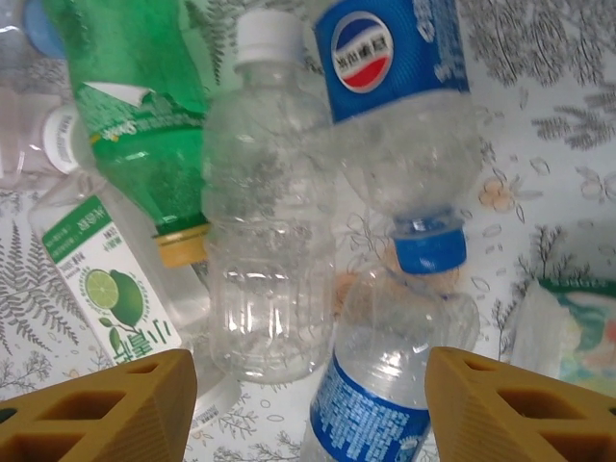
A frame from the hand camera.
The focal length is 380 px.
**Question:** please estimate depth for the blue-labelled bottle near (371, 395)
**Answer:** 0.159 m

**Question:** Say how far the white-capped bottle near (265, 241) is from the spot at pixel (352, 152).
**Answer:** 0.054 m

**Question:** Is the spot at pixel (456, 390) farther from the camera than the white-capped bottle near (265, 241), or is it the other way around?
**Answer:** The white-capped bottle near (265, 241)

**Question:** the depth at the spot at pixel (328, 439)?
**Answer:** 0.172 m

